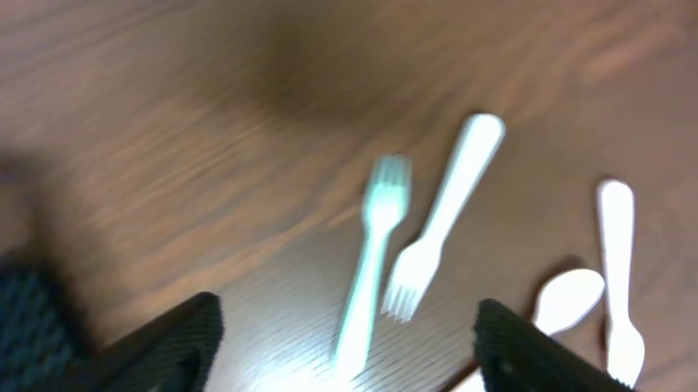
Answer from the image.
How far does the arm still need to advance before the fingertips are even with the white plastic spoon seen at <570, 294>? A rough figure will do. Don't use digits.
Thirteen centimetres
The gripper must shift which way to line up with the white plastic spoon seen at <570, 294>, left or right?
Right
